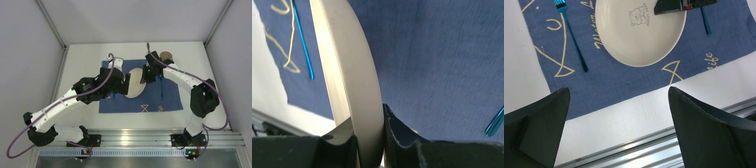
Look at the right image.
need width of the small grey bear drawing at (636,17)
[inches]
1.3 in
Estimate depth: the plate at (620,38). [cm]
37.9 cm
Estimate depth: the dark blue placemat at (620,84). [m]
0.417 m
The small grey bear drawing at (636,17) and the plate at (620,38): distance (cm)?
5.6 cm
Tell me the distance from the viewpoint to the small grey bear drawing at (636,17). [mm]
360 mm
